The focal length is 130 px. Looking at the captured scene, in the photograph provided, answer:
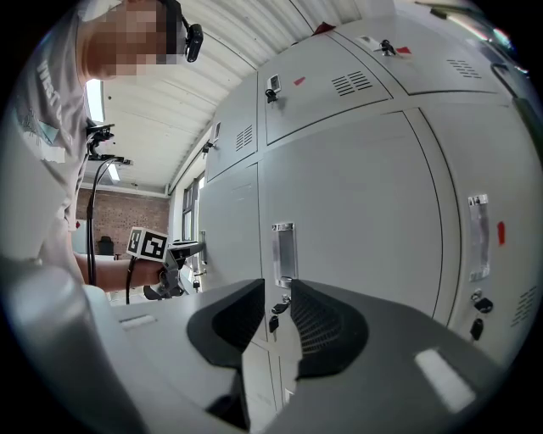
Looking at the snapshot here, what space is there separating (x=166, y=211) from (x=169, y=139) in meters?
3.310

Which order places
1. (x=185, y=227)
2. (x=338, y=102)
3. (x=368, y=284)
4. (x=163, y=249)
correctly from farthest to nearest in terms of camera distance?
1. (x=185, y=227)
2. (x=163, y=249)
3. (x=338, y=102)
4. (x=368, y=284)

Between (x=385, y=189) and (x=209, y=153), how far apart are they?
0.571 meters

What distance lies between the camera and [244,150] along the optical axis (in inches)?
12.50

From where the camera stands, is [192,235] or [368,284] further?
[192,235]

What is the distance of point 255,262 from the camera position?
0.254 metres

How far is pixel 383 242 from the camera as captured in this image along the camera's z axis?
126mm

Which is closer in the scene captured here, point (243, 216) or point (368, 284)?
point (368, 284)

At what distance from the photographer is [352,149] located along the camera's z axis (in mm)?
157

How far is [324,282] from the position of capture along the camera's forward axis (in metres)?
0.165

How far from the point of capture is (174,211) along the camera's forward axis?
3340 millimetres

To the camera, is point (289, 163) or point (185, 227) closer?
point (289, 163)

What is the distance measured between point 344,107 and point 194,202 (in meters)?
3.393

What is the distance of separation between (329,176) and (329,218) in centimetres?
6.2

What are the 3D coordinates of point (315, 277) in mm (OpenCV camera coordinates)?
(65, 94, 175)

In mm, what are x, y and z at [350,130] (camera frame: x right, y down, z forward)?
(121, -130, 158)

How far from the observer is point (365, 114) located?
142 millimetres

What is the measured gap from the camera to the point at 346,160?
16.2 cm

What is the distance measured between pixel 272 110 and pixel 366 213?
1.012ft

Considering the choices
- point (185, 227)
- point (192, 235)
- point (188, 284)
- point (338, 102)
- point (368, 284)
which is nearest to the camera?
point (368, 284)

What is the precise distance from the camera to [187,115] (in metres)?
1.406

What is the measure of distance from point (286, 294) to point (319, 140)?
10.54 inches

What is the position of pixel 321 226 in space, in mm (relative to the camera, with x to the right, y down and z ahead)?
(72, 17, 178)
